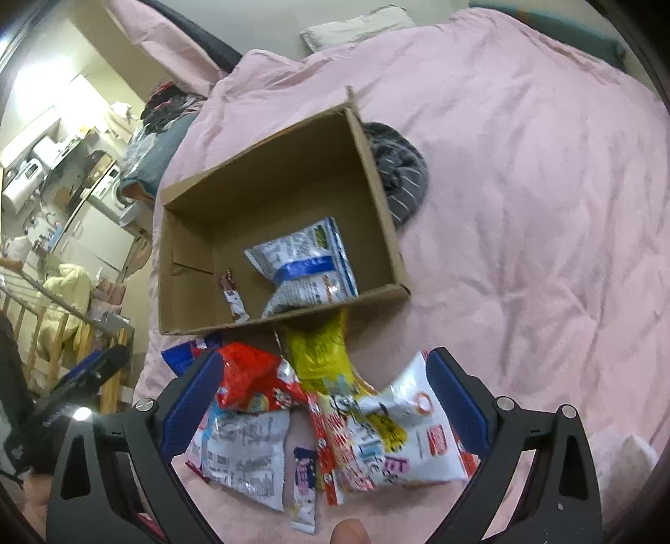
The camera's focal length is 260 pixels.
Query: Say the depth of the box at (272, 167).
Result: about 0.281 m
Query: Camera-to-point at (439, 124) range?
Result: about 0.341 m
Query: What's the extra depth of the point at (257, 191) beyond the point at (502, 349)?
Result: about 0.143 m
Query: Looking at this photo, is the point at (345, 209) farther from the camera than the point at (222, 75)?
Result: no
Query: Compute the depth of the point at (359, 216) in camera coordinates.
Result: about 0.292 m
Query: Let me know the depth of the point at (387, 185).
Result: about 0.294 m
